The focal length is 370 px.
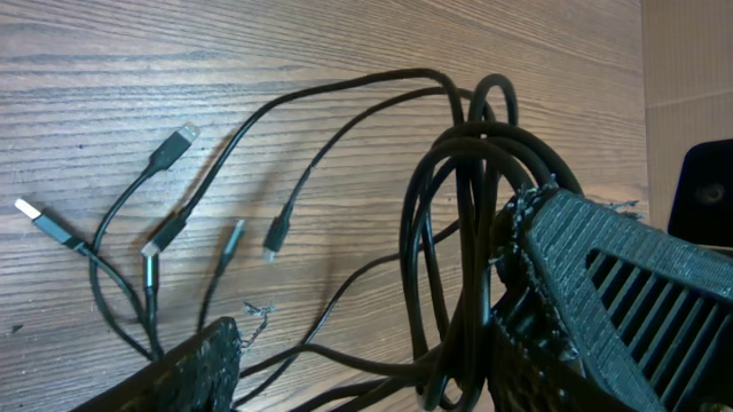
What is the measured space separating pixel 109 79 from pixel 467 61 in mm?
360

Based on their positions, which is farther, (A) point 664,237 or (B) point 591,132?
(B) point 591,132

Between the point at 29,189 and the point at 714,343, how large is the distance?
32.8 centimetres

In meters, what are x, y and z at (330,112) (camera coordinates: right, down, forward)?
(-0.034, -0.086, 0.343)

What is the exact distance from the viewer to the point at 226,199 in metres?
0.293

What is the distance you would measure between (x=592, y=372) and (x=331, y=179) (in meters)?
0.282

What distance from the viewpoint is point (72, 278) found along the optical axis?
0.240m

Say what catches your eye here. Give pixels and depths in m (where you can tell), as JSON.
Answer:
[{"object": "cables", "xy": [465, 229]}, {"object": "wood-grain table", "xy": [286, 46], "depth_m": 0.321}]

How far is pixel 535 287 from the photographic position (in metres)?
0.082

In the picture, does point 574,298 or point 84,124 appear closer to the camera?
point 574,298

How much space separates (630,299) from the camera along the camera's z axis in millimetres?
85

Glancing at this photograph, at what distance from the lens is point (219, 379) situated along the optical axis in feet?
0.275

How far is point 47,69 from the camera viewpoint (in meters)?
0.235

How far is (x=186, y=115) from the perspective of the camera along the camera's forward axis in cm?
27.8

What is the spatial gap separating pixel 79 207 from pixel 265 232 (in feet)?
0.412

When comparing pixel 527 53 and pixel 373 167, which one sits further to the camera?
pixel 527 53

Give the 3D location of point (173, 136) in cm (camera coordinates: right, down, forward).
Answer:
(-14.3, -5.2, 27.3)

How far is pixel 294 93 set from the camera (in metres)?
0.324
